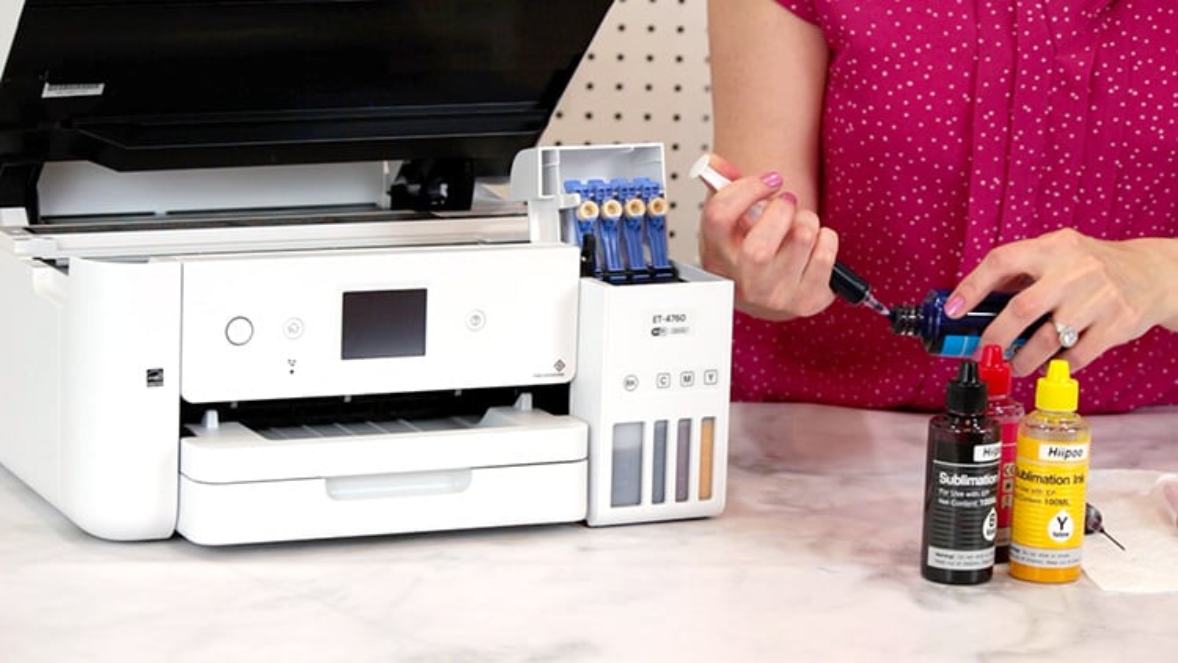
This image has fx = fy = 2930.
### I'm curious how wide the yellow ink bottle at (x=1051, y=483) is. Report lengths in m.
0.04 meters

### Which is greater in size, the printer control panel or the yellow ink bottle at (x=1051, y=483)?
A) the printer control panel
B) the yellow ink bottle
A)

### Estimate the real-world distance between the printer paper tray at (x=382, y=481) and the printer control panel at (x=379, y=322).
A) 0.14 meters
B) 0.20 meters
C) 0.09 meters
C)

